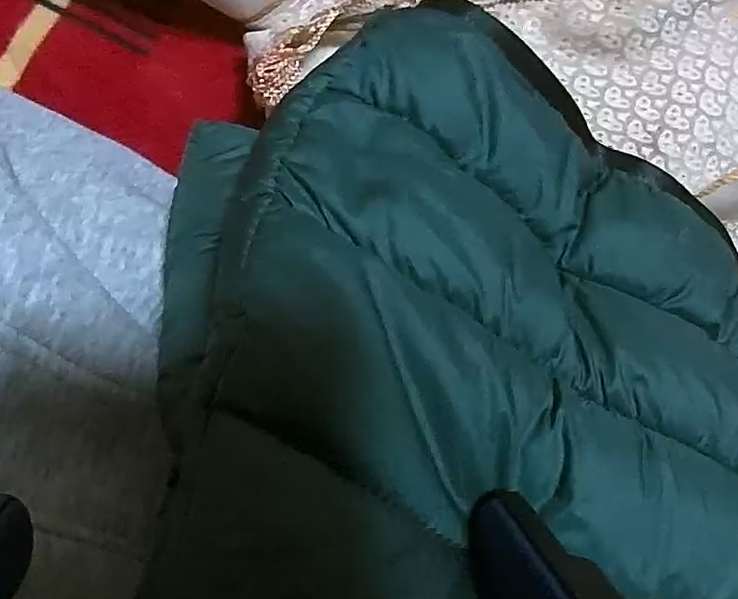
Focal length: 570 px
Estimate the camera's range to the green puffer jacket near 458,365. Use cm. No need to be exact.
11 centimetres
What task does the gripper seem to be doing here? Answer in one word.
Folding
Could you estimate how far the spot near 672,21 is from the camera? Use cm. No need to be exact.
22 centimetres
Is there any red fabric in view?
Yes, in the top left corner.
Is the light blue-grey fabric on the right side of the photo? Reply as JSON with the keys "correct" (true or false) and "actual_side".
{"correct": false, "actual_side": "left"}
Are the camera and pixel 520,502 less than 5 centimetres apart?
no
